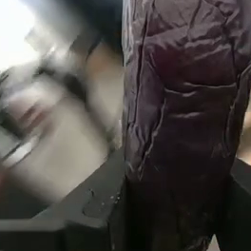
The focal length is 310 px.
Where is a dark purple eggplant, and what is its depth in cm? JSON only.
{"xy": [188, 72], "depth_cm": 7.1}
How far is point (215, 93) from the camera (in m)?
0.073
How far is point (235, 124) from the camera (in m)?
0.076
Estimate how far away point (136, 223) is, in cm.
8.5
